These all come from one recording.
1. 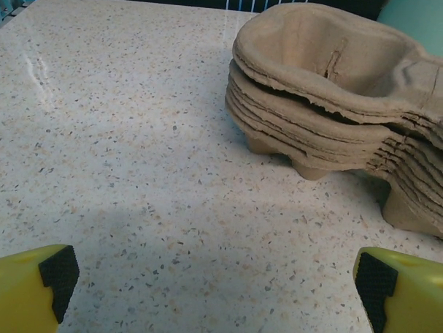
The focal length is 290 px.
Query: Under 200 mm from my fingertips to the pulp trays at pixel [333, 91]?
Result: yep
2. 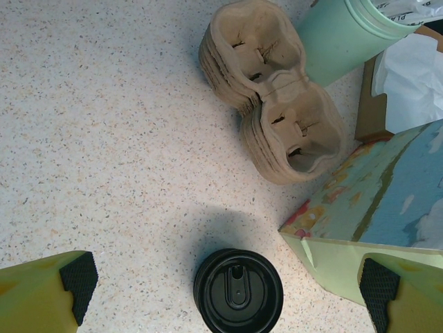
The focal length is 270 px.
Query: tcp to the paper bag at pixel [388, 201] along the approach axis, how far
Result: 141 mm
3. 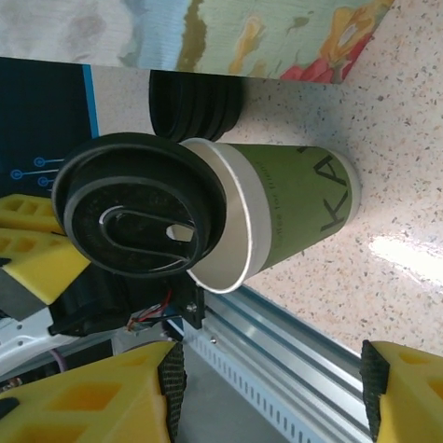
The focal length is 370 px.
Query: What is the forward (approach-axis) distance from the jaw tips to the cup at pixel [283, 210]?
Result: 107 mm
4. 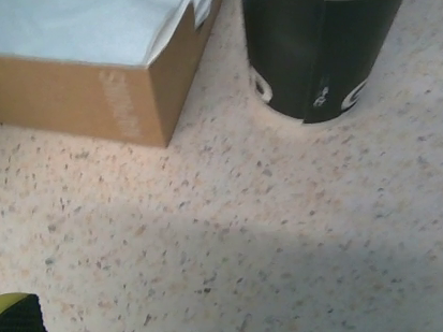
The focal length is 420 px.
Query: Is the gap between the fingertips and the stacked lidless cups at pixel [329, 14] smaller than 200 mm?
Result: yep
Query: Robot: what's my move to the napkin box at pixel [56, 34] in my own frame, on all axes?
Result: left: 98 mm, then up: 33 mm, then forward: 156 mm
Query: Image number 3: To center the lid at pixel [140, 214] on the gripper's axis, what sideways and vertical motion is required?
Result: left: 58 mm, then up: 3 mm
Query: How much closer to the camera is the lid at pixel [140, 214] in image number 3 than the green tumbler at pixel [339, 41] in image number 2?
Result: 160 mm
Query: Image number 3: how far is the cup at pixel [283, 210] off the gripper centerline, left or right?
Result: right: 7 mm
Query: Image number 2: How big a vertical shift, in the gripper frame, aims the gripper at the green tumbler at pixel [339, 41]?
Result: up: 60 mm
